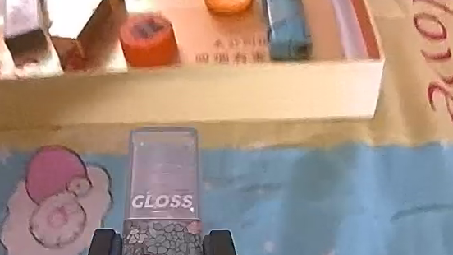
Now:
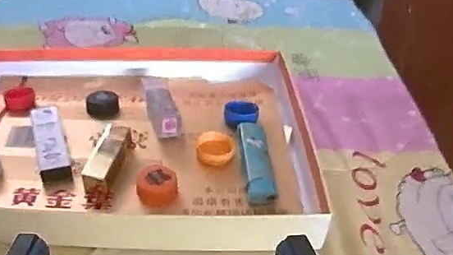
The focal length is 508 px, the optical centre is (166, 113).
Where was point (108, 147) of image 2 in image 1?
[91, 1]
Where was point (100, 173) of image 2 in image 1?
[75, 32]
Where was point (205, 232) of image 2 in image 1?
[206, 92]
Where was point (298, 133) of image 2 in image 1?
out of view
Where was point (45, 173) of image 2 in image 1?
[12, 41]
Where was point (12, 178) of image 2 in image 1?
out of view
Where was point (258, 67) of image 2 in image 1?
out of view
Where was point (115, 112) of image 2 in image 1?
out of view
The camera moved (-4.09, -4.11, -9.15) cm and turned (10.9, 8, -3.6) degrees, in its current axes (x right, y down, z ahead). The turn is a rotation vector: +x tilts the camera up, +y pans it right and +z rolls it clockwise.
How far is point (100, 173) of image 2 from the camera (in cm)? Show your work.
In image 1: (75, 32)
Lens distortion: small
Without the rotation = (75, 32) rotated by (-10.9, -8, 3.6) degrees = (3, 120)
Disparity in x = 3 − 100 = -97 px
Pixels from centre = 3 − 166 = -163 px
Depth = (focal length × move right − pixels from centre × move ahead) ÷ disparity = (508 × (-4.09) − (-163) × (-9.15)) ÷ (-97) = (-2077.72 − 1491.45) ÷ (-97) = -3569.17 ÷ (-97) = 36.8 cm
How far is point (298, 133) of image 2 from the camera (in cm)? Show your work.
In image 1: out of view, so can't triangulate
Depth ≈ 40.1 cm
